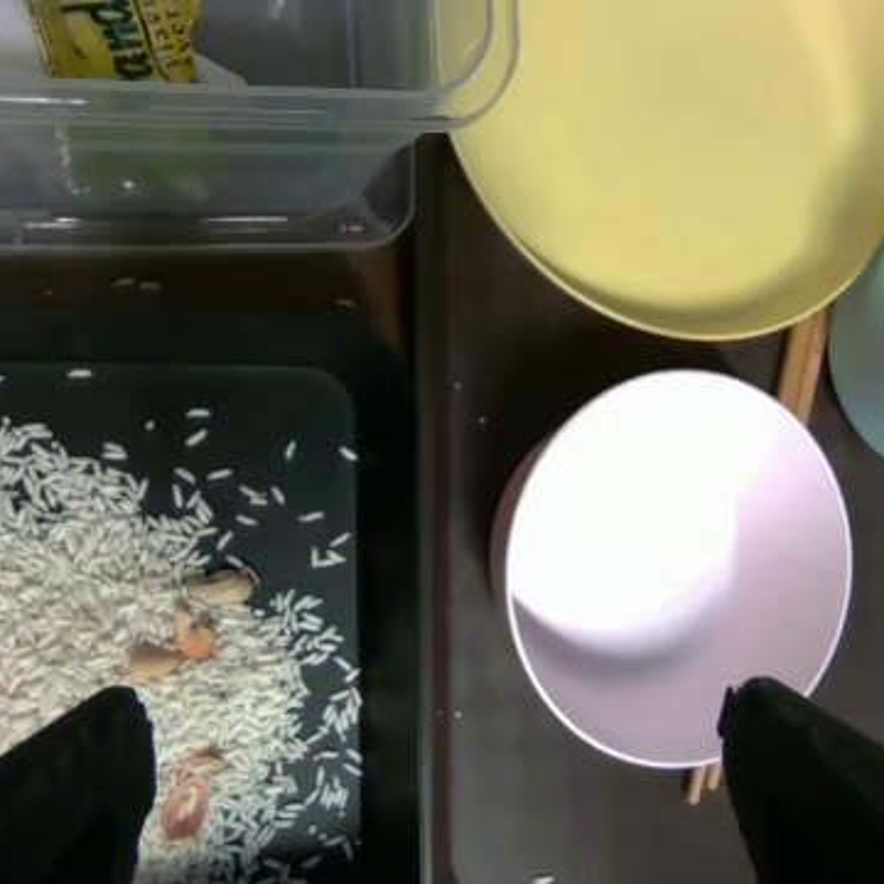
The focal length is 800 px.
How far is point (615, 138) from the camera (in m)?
0.283
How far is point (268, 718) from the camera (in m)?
0.248
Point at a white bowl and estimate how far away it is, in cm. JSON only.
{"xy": [674, 529], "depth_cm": 28.8}
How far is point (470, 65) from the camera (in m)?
0.163
